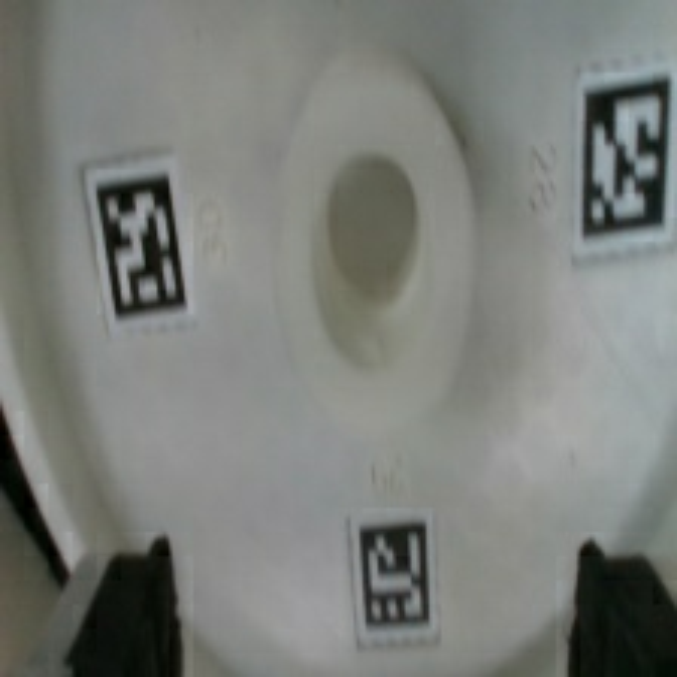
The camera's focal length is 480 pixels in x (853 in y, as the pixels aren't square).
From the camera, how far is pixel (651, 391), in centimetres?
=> about 13cm
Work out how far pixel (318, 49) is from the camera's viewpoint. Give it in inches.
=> about 5in
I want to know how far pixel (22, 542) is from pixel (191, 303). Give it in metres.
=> about 0.07m
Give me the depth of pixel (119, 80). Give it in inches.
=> about 5in
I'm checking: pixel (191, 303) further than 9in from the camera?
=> no
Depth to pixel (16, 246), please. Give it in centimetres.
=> about 13cm
